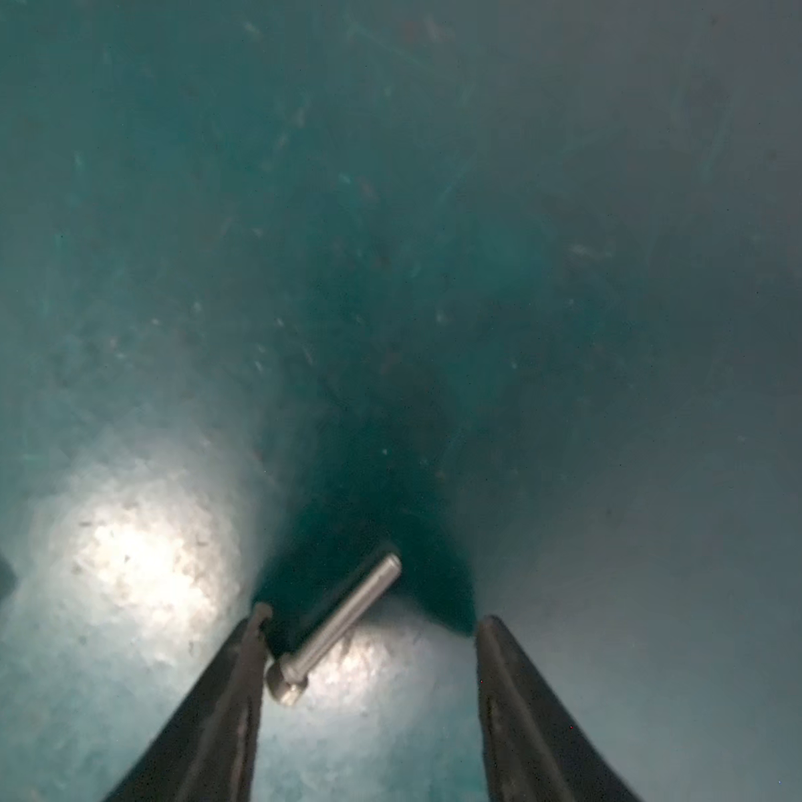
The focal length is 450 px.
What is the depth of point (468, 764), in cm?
10.8
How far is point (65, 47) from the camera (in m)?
0.078
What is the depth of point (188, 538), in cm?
9.4
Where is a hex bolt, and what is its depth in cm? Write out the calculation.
Pixel: (289, 672)
Opposite edges: (273, 696), (389, 554)
Size in the image = sqrt((389 - 273)^2 + (696 - 554)^2) = 183 px
Physical size ≈ 3.8 cm
Depth = focal length * physical size / size in the image = 450 * 3.8 / 183 = 9.3 cm
